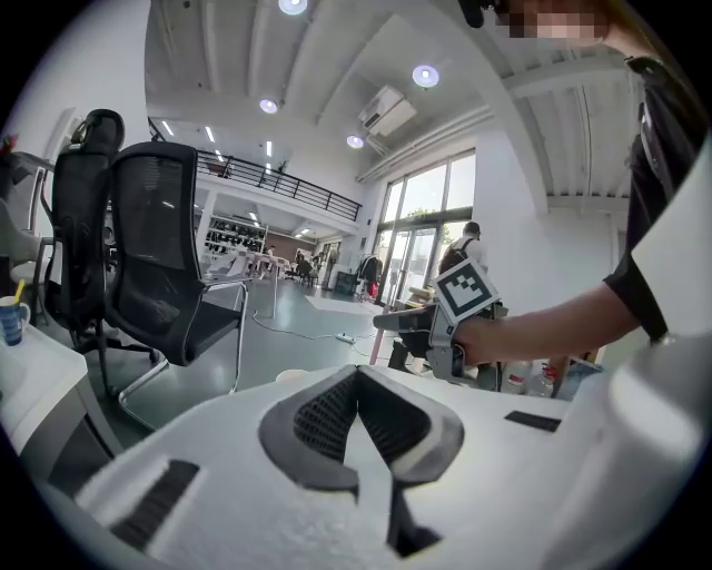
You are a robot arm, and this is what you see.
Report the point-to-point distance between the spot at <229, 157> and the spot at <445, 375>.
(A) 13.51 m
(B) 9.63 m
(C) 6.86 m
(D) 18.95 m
(C)
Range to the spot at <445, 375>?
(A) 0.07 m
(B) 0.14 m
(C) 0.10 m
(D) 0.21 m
(D)
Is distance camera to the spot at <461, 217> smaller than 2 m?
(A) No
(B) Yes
(A)
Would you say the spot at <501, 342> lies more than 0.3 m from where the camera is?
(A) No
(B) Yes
(A)
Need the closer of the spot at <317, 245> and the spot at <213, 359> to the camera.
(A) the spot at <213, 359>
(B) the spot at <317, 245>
(A)
